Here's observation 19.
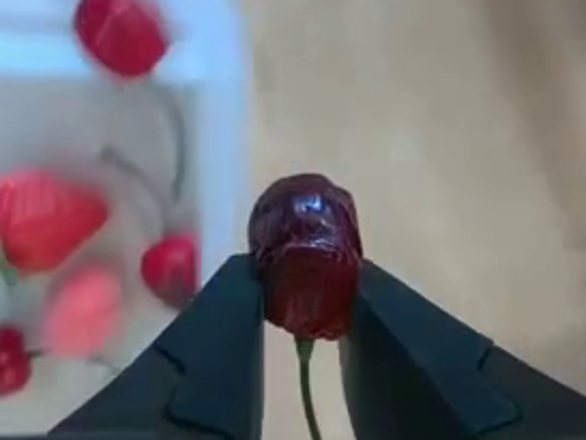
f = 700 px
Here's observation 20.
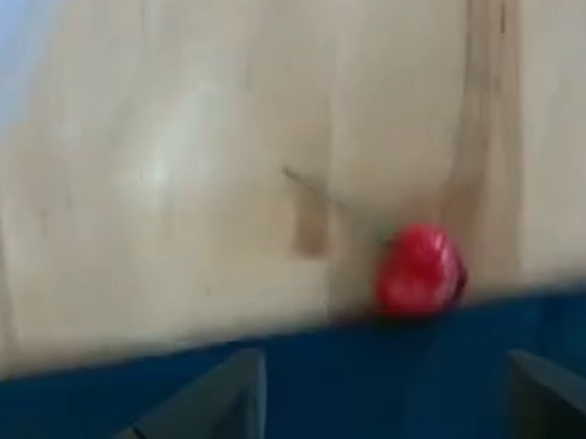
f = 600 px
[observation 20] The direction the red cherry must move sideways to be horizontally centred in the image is left.
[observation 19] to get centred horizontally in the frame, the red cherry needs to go right.
